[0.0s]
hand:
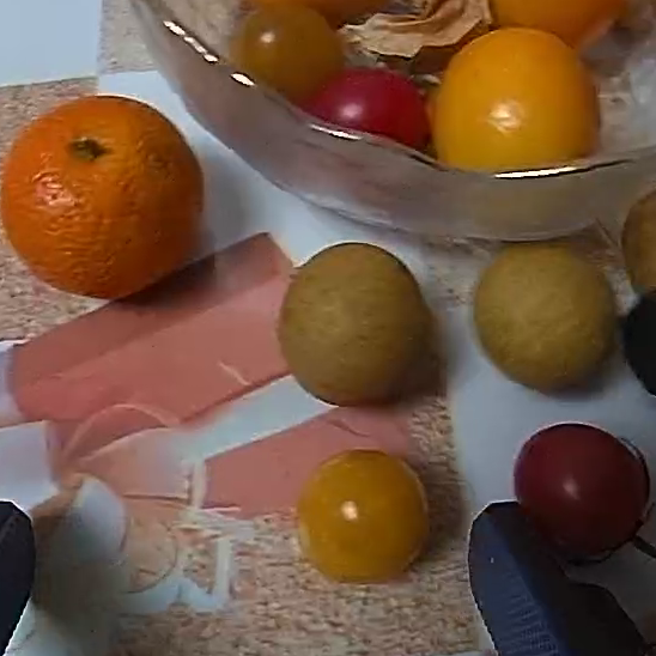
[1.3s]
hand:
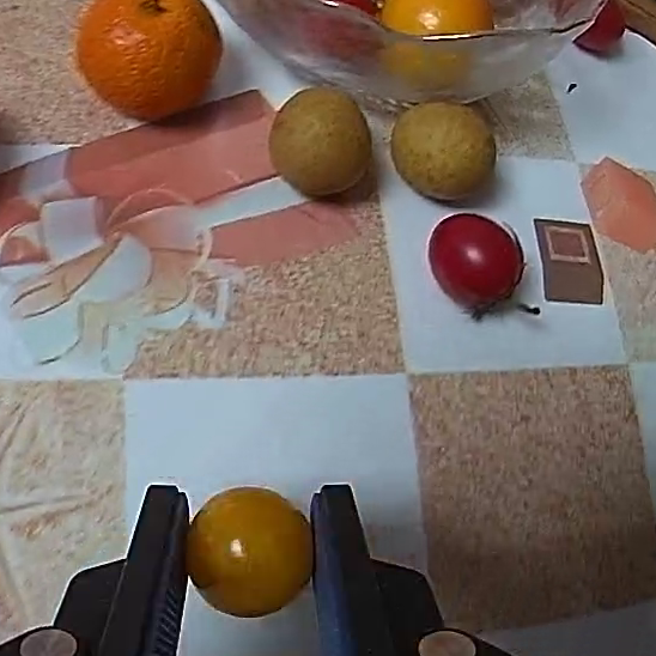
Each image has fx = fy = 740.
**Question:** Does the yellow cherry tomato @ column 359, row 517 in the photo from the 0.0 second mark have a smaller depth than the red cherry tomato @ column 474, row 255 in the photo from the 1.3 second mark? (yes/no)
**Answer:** yes

